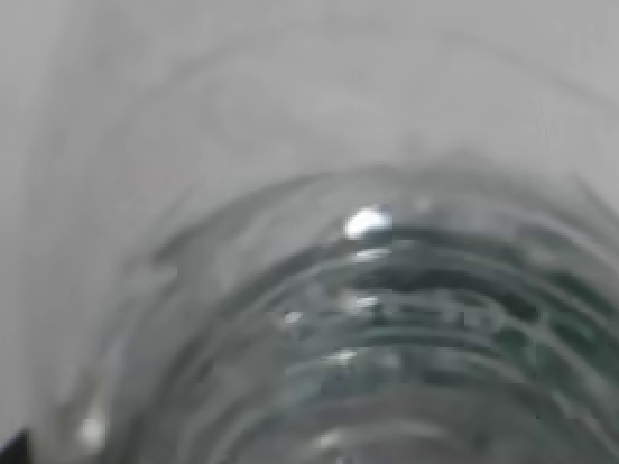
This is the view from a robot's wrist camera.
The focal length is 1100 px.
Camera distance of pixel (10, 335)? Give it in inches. About 8.3 in from the camera.
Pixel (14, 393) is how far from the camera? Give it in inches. The camera is 8.0 in from pixel (14, 393).
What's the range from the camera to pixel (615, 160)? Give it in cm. 25.2 cm from the camera.
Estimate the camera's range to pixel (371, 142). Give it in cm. I'd estimate 25.8 cm.
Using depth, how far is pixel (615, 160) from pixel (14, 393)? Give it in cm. They're about 13.9 cm apart.
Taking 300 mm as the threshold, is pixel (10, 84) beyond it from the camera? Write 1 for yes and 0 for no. 0
